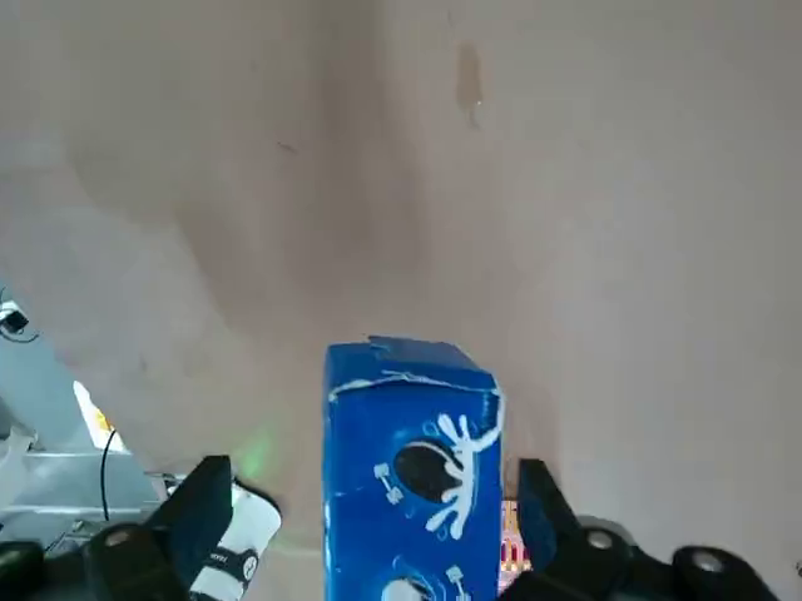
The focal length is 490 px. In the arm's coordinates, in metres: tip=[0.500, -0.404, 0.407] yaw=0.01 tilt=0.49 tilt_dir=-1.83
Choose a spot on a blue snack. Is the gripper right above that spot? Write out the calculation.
Blue snack: pixel (411, 470)
Where the gripper would land: (377, 464)
Offset right in the image ≈ 0.012 m
Offset up in the image ≈ 0.005 m
Image right, in the arm's axes = (cos(yaw), sin(yaw)) = (cos(0.01), sin(0.01)) = (1.000, 0.010)
Image up, in the arm's axes = (-sin(yaw), cos(yaw)) = (-0.010, 1.000)
Move = offset right × image right + offset up × image up = 0.012 × (1.000, 0.010) + 0.005 × (-0.010, 1.000) = (0.012, 0.005) m
Target = tip + move = (0.500, -0.404) + (0.012, 0.005) = (0.512, -0.399) m
Distance to move = √(0.012² + 0.005²) = 0.013 m
Lined up (within 0.02 m)? 0.013 < 0.02, so yes
